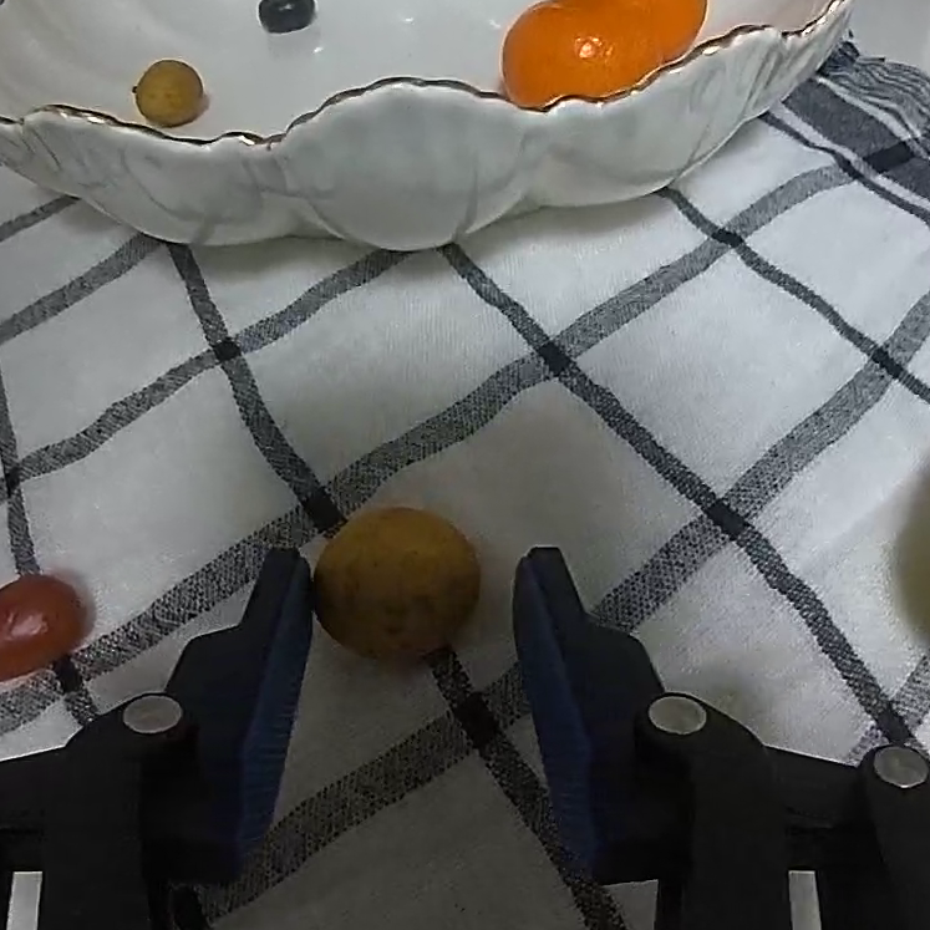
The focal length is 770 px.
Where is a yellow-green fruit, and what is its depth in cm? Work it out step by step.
Position in the image: (397, 577)
Edges: (397, 508), (397, 659)
Size in the image = 659 − 508 = 151 px
Physical size ≈ 2.5 cm
Depth = focal length × physical size ÷ size in the image = 770 × 2.5 ÷ 151 = 12.7 cm
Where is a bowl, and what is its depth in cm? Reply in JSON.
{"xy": [370, 122], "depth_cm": 11.5}
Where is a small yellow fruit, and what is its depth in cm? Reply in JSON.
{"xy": [168, 93], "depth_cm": 22.4}
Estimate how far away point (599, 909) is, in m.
0.094
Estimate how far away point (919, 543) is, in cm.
12.5
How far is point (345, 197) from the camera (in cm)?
14.0
